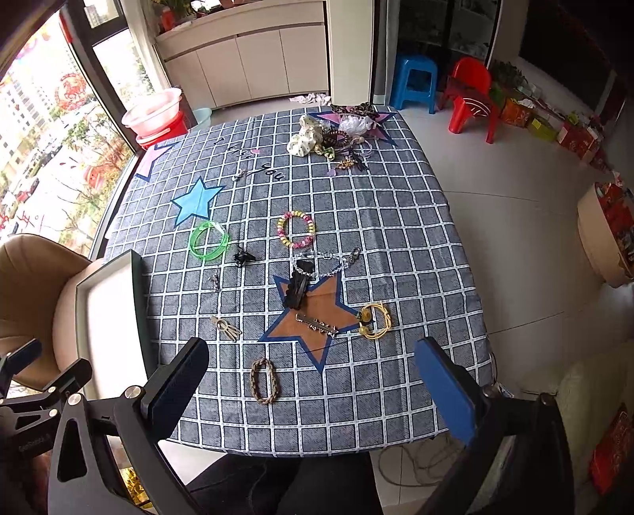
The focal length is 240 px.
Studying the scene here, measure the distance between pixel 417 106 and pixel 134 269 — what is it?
2035 millimetres

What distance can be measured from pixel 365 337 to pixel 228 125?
636 millimetres

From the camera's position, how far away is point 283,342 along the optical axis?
1.113 ft

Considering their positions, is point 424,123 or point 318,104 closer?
point 424,123

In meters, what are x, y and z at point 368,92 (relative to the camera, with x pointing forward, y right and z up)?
(1.340, 0.406, 1.247)

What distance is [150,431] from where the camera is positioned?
5.6 cm

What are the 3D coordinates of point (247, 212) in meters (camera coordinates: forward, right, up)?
(0.432, -0.118, 0.106)

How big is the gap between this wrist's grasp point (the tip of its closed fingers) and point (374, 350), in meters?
0.228

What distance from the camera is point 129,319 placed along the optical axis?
0.363 metres

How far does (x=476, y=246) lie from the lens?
98.0cm

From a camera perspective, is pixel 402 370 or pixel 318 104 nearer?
pixel 402 370

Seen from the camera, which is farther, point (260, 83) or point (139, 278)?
point (260, 83)

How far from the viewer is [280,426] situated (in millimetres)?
293

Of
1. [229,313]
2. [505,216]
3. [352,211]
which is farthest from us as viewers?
[505,216]

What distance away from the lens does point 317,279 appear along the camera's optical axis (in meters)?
0.374

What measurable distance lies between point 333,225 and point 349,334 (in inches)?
7.26

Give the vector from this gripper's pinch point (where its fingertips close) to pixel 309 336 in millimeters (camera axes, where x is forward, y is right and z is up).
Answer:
(211, -3, -58)

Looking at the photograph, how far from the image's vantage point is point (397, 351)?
321 mm

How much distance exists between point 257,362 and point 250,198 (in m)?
0.297

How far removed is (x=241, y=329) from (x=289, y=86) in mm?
1789

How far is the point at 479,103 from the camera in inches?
39.70

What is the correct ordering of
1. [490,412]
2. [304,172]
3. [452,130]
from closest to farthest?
[490,412], [304,172], [452,130]

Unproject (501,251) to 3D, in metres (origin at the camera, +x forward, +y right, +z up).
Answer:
(0.958, 0.966, 0.095)

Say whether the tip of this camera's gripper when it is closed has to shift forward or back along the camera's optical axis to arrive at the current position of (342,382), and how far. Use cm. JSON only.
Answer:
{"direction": "forward", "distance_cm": 18.1}

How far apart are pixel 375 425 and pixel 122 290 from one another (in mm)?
515

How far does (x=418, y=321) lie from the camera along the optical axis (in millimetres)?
334

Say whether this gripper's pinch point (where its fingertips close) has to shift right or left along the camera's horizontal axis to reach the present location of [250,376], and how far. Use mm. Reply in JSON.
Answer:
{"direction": "left", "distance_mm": 86}
